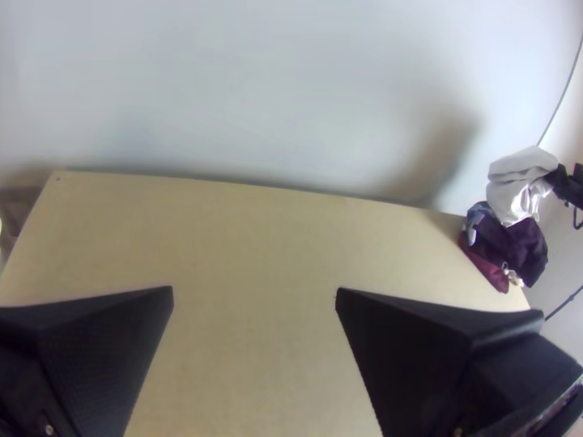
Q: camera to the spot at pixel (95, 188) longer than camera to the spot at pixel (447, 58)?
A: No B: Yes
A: A
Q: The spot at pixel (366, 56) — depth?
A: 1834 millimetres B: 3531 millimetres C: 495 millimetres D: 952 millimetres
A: C
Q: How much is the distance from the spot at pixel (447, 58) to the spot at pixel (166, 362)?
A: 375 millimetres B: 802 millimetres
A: B
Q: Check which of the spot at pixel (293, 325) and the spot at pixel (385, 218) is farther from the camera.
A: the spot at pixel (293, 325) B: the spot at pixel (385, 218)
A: B
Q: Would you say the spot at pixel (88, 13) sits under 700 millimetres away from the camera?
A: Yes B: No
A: A
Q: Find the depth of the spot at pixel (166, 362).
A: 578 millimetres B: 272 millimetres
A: B
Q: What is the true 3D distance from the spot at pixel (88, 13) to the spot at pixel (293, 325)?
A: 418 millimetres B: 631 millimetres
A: B
